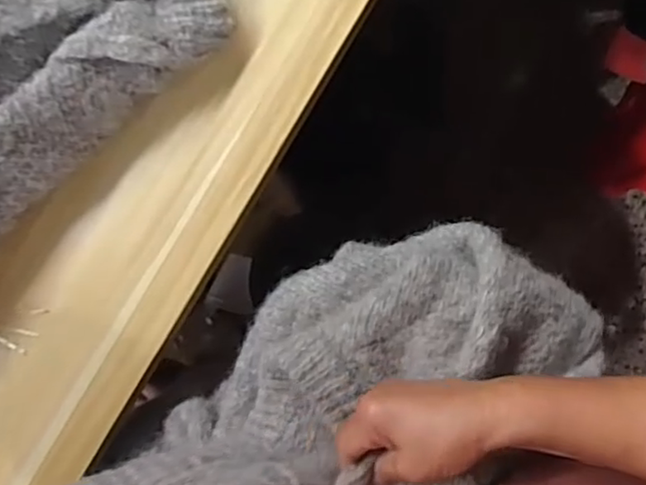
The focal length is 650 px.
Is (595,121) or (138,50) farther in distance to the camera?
(595,121)

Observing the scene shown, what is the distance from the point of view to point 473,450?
354 mm

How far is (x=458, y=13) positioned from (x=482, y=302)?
0.778 meters

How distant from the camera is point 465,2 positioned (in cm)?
105.0

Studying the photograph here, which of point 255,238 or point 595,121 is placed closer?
point 255,238

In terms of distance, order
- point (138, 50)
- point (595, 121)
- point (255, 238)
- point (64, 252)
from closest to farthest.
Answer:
point (138, 50) → point (64, 252) → point (255, 238) → point (595, 121)

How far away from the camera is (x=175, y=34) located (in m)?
0.429

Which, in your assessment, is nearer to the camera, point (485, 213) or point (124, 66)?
point (124, 66)

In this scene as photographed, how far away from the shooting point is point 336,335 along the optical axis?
0.426 meters

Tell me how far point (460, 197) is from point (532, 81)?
0.770 feet

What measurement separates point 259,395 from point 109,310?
108 mm

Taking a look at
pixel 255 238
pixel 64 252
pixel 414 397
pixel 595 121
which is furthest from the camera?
pixel 595 121

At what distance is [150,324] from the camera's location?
45.2cm

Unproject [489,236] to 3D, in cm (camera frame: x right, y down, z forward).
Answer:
(11.5, -0.4, 43.4)

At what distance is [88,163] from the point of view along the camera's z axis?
1.486ft

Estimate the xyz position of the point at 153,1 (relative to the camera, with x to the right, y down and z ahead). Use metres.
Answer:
(-0.095, -0.143, 0.435)

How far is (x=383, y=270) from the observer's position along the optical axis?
1.445 feet

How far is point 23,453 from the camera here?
0.460 metres

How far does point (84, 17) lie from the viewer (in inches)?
16.84

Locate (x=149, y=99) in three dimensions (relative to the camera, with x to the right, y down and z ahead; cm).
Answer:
(-10.1, -8.7, 44.8)

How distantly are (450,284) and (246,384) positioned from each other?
0.506 feet

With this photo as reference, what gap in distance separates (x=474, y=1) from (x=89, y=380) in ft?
2.814

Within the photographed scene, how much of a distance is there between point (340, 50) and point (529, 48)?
29.10 inches
